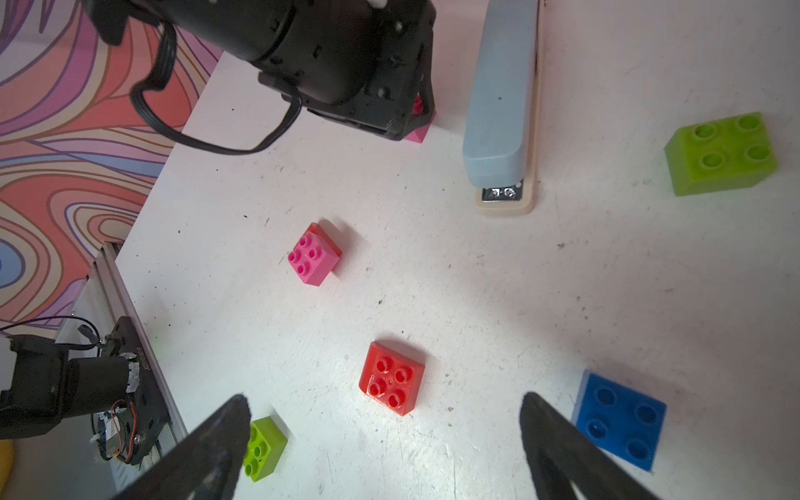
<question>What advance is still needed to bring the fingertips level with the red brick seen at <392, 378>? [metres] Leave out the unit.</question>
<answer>0.081</answer>
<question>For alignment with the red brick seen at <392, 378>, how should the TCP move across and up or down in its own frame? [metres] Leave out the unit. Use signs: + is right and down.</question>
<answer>0.002, 0.081</answer>
